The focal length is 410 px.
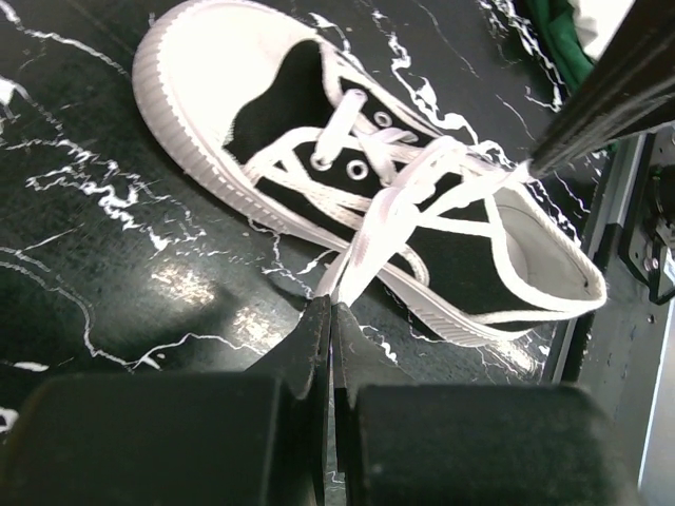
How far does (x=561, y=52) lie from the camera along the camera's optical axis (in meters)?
0.353

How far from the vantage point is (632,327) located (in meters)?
0.387

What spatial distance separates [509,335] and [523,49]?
254 millimetres

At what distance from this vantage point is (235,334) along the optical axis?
198mm

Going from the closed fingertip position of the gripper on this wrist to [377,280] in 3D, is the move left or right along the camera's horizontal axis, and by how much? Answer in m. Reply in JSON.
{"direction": "right", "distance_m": 0.024}

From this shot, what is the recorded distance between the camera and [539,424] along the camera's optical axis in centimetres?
3.3

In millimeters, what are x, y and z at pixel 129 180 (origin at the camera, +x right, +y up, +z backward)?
(-92, 33, -180)

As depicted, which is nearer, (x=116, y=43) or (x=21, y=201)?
(x=21, y=201)

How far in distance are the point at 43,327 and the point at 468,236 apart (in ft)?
0.579

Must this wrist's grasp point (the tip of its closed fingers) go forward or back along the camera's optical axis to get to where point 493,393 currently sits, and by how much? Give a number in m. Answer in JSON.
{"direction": "back", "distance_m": 0.115}

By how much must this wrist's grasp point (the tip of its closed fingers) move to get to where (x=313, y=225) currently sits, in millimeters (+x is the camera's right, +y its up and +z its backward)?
(-9, 33, -34)

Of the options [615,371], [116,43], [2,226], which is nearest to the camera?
[2,226]

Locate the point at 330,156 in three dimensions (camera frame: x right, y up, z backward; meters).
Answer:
(-0.003, 0.041, -0.170)

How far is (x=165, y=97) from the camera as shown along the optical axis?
6.24 inches

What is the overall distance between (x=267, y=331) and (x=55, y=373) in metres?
0.089

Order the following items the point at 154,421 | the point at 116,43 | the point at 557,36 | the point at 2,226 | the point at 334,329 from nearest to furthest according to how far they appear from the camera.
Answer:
1. the point at 154,421
2. the point at 334,329
3. the point at 2,226
4. the point at 116,43
5. the point at 557,36

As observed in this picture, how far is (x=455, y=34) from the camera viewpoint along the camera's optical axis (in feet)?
0.985

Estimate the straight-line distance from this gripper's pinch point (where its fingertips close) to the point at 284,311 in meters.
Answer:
0.068

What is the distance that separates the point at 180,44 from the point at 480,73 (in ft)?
0.770

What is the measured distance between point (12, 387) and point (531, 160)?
0.216 metres

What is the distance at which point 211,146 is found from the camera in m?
0.165

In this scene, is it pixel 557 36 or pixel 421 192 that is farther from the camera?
pixel 557 36

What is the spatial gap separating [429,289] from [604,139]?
3.74 inches

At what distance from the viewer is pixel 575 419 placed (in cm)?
3.3

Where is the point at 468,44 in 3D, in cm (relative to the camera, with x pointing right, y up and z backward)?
(9.8, 16.0, -30.7)

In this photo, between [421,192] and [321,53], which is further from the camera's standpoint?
[321,53]

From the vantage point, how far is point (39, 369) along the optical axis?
15.7 centimetres
